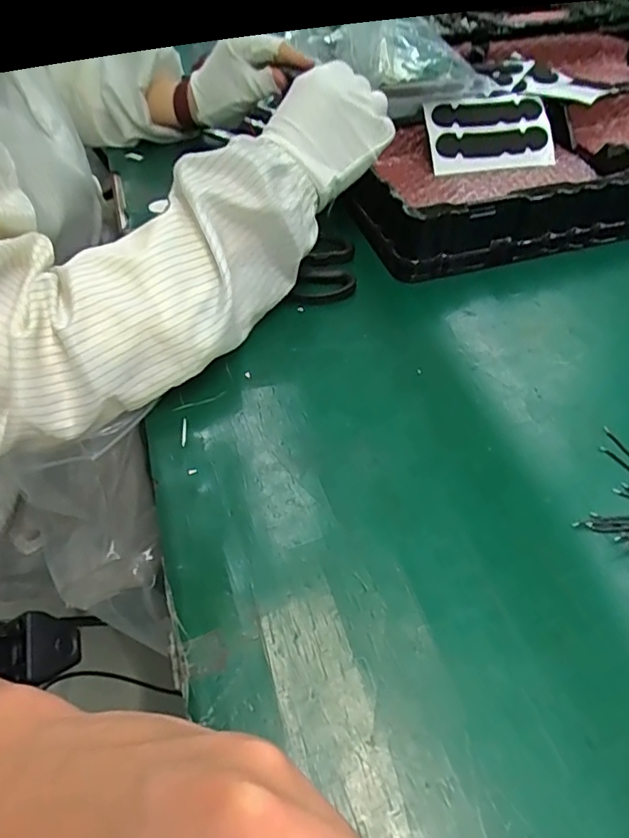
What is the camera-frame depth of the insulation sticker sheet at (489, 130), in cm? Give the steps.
Edges: (428, 140), (551, 128)
Physical span across the view ≈ 11.8 cm
Apparent span = √((551 − 428)² + (140 − 128)²) = 124 px
Focal length ≈ 550 px
Depth = focal length × physical span ÷ apparent span = 550 × 11.8 ÷ 124 = 52.3 cm
